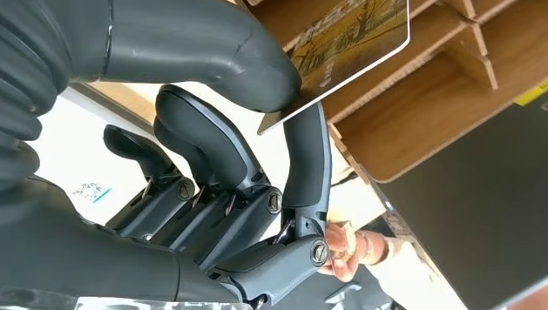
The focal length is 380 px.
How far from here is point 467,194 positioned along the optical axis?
0.914ft

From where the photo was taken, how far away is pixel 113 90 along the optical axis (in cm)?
28.3

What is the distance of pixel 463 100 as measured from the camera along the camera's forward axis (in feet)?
0.816

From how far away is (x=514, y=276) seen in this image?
0.729 ft

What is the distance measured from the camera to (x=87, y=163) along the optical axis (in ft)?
0.920

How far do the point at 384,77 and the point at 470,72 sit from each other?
7.5 centimetres

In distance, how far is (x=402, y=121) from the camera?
0.261 m

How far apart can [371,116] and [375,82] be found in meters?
0.054

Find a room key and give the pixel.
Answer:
[353, 24]

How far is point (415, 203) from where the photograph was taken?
29.9 cm

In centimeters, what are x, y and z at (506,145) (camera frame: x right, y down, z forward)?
(18.8, -0.8, 29.3)

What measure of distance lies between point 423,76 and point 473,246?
127 millimetres

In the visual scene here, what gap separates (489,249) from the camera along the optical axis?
24.3 cm

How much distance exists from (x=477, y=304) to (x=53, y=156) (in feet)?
0.970

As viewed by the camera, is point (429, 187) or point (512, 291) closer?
point (512, 291)

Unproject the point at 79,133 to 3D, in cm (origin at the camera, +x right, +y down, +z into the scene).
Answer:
(-13.1, -1.4, 26.0)
